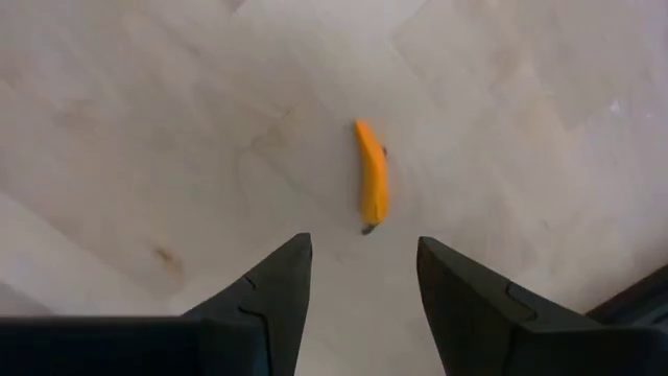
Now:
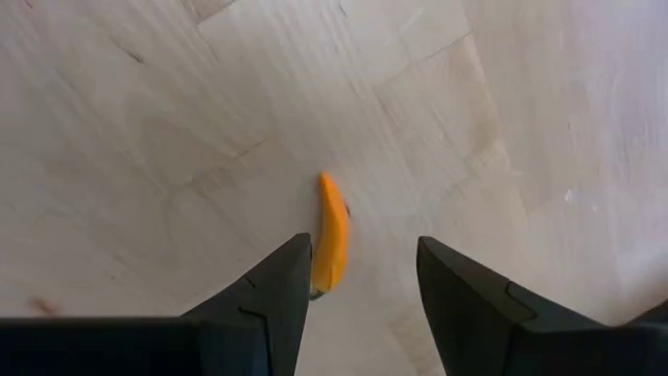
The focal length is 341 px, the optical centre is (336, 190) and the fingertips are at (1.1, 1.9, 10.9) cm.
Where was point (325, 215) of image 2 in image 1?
[363, 158]
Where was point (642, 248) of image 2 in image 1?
out of view
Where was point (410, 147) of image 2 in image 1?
[434, 84]
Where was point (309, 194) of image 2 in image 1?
[348, 141]
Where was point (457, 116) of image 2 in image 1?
[477, 46]
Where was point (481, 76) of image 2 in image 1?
[494, 7]
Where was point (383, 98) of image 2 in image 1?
[400, 46]
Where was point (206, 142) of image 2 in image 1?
[256, 109]
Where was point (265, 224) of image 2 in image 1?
[315, 171]
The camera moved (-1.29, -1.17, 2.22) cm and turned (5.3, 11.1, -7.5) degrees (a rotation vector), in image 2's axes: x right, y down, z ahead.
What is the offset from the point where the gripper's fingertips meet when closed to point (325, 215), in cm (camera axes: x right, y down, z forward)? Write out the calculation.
Same point in image 1: (363, 158)
Lens distortion: small
With the camera's turn undone = (363, 158) rotated by (-5.3, -11.1, 7.5) degrees = (299, 189)
Disparity in x = 299 - 325 = -26 px
Pixels from centre = 299 - 336 = -37 px
Depth = (focal length · move right - pixels from centre · move ahead) / disparity = (341 · (-1.29) - (-37) · 2.22) / (-26) = (-439.89 - (-82.14)) / (-26) = -357.75 / (-26) = 13.8 cm
Right of the camera = (x - centre x) · depth / focal length = (325 - 336) · 13.8 / 341 = -0.4 cm
Down from the camera = (y - centre y) · depth / focal length = (215 - 190) · 13.8 / 341 = 1.0 cm
Offset = (right, down, depth) - fingertips = (-0.4, 1.0, 13.8) - (1.1, 1.9, 10.9) = (-1.5, -0.9, 2.9) cm
Would the fingertips close on that exact spot? no
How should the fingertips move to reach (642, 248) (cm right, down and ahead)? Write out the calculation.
Same point in image 1: out of view, so can't triangulate
Depth by eye ≈ 20.6 cm
Right of the camera ≈ 18.8 cm
Down from the camera ≈ 3.5 cm
Offset = (right, down, depth) - fingertips = (18.8, 3.5, 20.6) - (1.1, 1.9, 10.9) = (17.7, 1.6, 9.7) cm
Would the fingertips close on that exact spot? no
